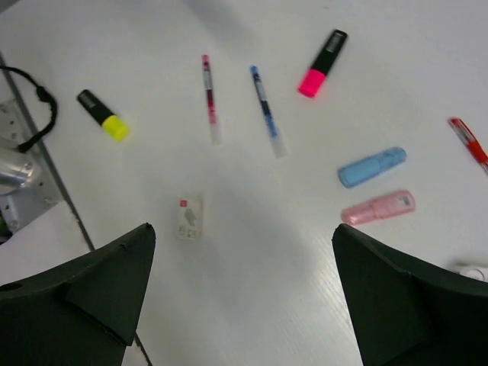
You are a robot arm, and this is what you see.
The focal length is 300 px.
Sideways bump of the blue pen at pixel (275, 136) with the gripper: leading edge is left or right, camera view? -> right
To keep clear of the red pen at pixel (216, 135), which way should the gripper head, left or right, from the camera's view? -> right
